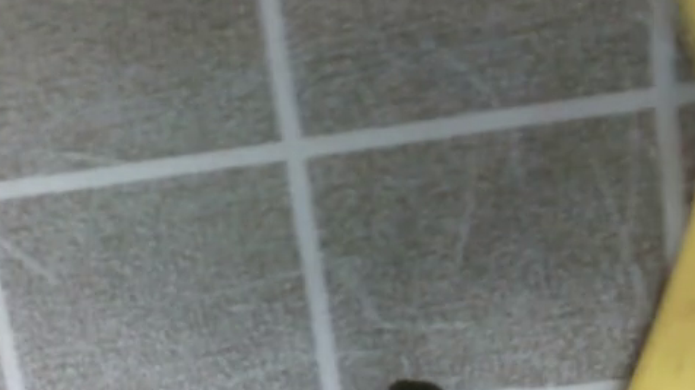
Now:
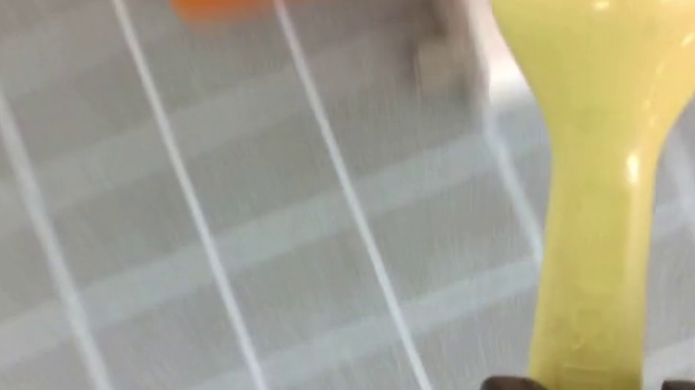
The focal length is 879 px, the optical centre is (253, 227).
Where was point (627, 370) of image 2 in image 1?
moved
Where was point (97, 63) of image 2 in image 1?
out of view
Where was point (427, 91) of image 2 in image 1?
out of view
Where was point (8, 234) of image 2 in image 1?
out of view
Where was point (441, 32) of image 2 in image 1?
out of view
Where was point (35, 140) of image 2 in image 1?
out of view
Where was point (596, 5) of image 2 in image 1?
out of view
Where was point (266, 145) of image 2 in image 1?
out of view
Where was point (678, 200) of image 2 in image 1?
out of view
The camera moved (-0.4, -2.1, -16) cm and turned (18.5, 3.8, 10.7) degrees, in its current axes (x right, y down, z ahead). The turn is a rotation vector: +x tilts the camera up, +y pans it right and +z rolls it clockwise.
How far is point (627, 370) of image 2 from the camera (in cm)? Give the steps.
Same point in image 1: it moved, so can't triangulate
Depth by eye: about 11.5 cm
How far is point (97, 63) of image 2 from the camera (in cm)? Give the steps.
Same point in image 1: out of view, so can't triangulate
Depth by eye: about 30.2 cm
